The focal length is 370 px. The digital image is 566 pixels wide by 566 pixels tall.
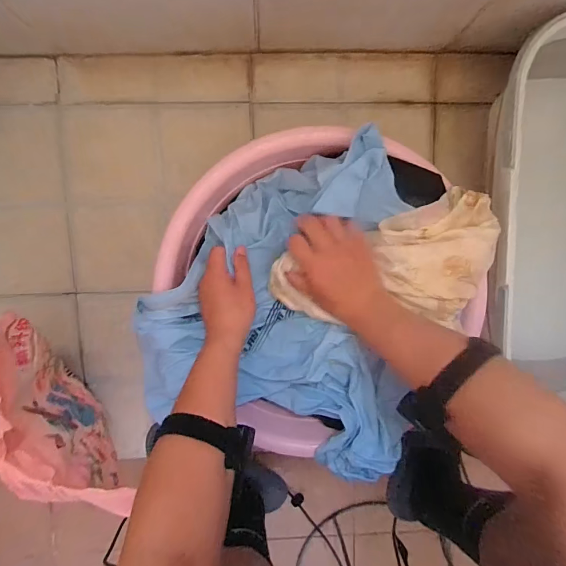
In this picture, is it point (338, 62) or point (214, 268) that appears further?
point (338, 62)

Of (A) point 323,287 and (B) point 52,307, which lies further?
(B) point 52,307

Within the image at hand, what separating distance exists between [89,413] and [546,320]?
30.42 inches

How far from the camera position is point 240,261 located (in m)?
0.452

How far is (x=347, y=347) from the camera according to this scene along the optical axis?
455 millimetres

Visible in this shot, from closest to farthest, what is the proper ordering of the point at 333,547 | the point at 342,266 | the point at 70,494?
1. the point at 70,494
2. the point at 342,266
3. the point at 333,547

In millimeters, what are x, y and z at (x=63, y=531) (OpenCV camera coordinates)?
(-433, 491, 740)

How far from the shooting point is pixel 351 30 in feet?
1.722

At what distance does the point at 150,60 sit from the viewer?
0.591 meters

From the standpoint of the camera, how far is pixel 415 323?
36.4 cm

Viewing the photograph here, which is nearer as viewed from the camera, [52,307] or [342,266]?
[342,266]

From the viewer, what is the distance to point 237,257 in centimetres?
45.4

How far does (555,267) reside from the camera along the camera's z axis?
0.669 metres

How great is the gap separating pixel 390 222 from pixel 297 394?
9.95 inches

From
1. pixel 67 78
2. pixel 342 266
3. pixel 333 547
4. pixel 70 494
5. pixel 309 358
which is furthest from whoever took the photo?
pixel 333 547

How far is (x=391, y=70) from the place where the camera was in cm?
60.5

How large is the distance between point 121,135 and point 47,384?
384mm

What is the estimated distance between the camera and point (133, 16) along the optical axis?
529 millimetres

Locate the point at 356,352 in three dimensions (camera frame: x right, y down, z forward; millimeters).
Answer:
(90, 85, 456)

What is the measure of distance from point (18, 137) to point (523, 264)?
89.2cm

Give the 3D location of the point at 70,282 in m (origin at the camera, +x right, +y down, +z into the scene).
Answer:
(-0.355, 0.000, 0.624)

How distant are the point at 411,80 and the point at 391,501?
71.3 cm

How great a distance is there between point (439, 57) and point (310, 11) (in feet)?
0.794
